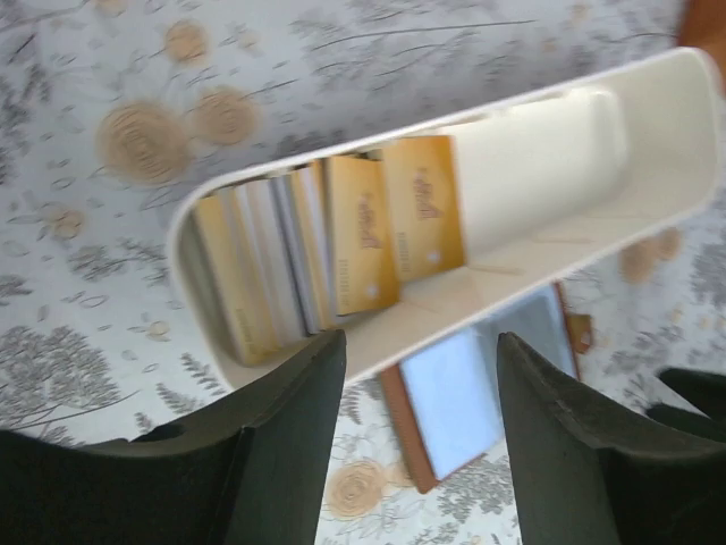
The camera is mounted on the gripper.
Q1. How far in the gripper's pointing direction does the yellow card at (418, 158) lie beyond the fingertips?
A1. about 16.3 centimeters

Q2. How much more forward travel do the fingers need to be level with the white tray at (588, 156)?
A2. about 22.7 centimeters

Q3. The white tray sideways from the fingers: how far?
A3. 12.3 centimeters to the right

